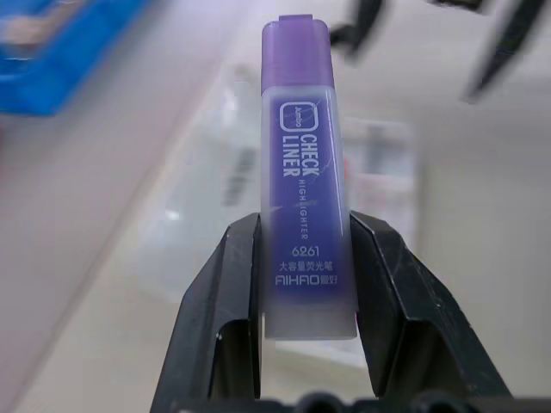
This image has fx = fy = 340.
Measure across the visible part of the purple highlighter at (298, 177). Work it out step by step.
Physical size ~ 2.2 cm
Endpoints: (262, 178), (342, 176)
Size in the image = sqrt((342 - 262)**2 + (178 - 176)**2) = 80 px
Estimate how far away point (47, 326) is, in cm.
25.4
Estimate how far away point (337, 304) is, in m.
0.079
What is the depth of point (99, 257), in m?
0.280
